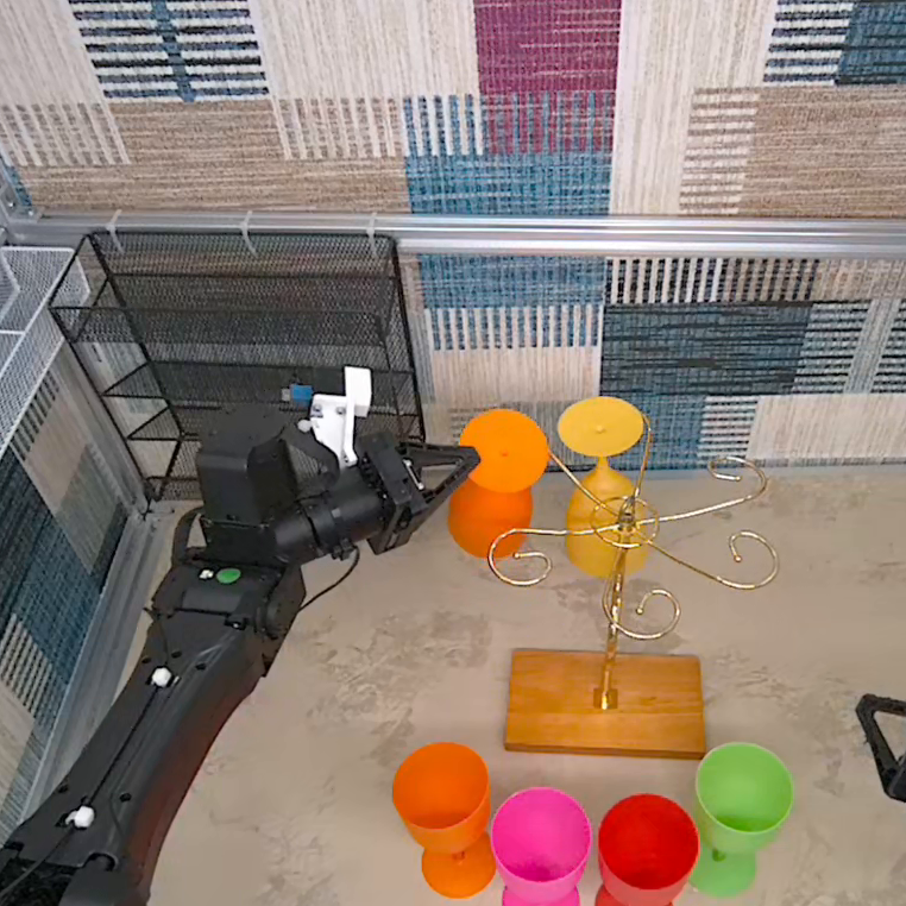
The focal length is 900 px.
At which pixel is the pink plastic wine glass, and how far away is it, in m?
(542, 836), 0.817 m
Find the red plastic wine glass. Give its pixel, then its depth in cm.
(648, 843), 78.0 cm
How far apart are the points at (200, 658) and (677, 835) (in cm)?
42.3
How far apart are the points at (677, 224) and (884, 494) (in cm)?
48.3
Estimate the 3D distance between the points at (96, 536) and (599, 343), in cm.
69.7
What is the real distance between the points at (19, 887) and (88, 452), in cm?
82.7
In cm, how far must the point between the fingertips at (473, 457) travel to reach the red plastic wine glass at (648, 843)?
36.4
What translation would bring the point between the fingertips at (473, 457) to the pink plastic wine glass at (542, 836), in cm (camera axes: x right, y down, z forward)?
5.8, 33.5, 6.8
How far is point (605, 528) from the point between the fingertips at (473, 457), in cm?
12.5
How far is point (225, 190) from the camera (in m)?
0.944
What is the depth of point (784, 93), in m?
0.882
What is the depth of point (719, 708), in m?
1.016
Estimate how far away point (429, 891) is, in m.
0.880
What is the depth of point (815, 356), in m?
1.148
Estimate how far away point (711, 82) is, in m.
0.870
